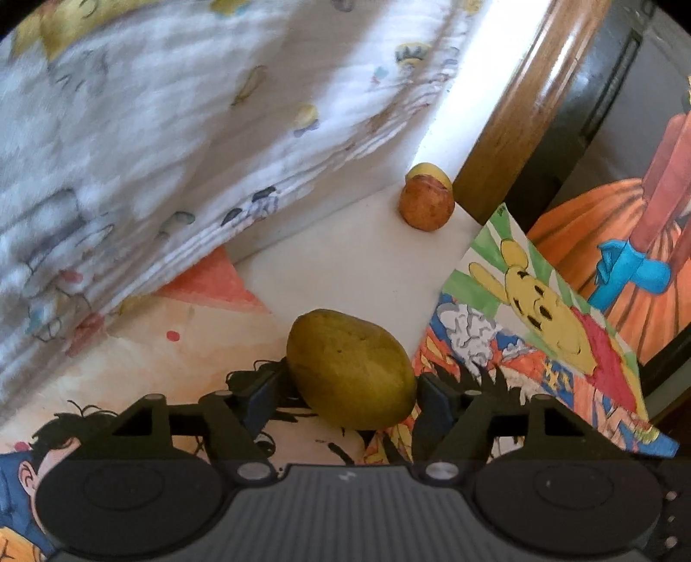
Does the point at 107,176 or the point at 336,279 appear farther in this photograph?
the point at 336,279

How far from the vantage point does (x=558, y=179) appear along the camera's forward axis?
0.519m

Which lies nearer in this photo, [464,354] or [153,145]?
[153,145]

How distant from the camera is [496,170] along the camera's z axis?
387 mm

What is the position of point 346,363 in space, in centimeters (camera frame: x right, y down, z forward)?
(-0.1, 2.5, 12.4)

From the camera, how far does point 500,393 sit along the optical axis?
22.6 centimetres

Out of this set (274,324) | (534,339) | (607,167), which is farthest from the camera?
(607,167)

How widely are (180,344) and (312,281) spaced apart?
10.8 cm

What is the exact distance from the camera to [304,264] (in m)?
0.241

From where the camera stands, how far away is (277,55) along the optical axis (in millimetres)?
96

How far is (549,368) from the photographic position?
0.248 m

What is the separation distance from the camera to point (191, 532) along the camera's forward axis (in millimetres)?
40

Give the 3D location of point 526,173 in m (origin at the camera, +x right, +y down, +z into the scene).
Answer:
(0.366, -0.258, 0.545)

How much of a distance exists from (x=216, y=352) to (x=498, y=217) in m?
0.409

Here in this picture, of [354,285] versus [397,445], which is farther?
[354,285]

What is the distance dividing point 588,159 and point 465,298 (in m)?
0.499

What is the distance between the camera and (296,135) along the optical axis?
14.6 cm

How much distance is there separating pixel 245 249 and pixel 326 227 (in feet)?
0.299

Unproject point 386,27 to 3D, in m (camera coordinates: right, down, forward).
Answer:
(0.022, -0.151, 0.130)

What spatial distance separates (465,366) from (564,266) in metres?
0.575

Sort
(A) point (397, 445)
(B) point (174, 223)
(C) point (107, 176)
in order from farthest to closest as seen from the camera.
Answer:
(A) point (397, 445)
(B) point (174, 223)
(C) point (107, 176)

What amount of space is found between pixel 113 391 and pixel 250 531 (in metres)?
0.123

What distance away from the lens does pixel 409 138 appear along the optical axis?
0.357m
